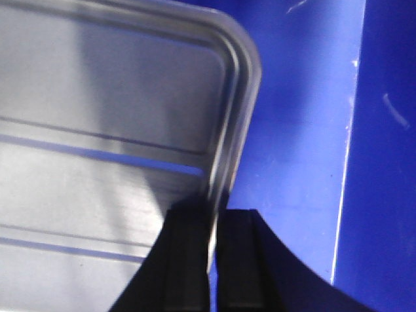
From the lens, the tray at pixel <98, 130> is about 111 millimeters away.
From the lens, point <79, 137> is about 112 millimeters away.
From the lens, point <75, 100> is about 107 millimeters away.
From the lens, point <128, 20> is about 98 millimeters away.
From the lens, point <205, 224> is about 103 millimeters away.
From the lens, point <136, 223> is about 125 millimeters away.
